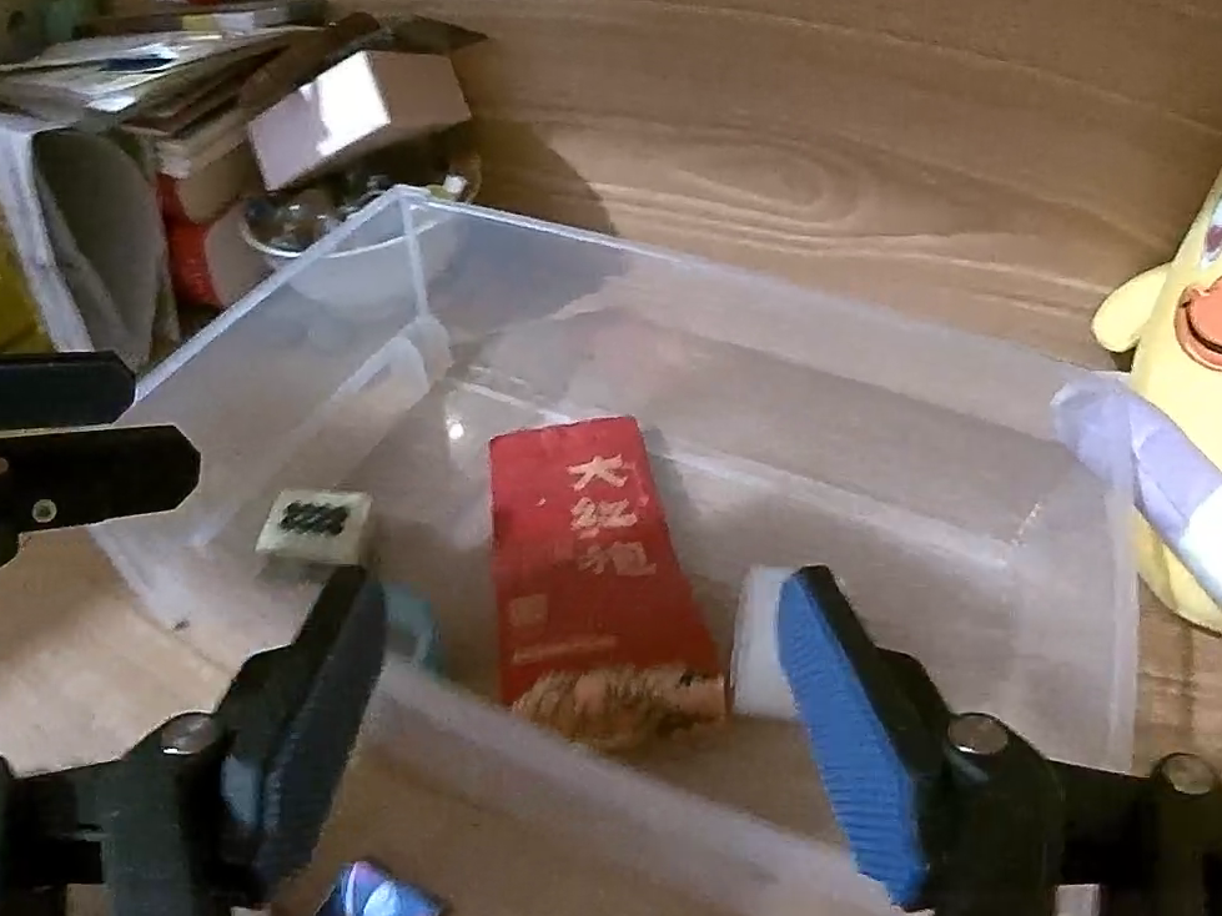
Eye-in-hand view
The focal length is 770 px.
How wide is the red packet at pixel (607, 653), for grasping purposes in centimetres? Roughly is fine. -> 5 centimeters
What depth does the camera see the red packet at pixel (607, 653) at in centimetres? Roughly is fine. -> 18 centimeters
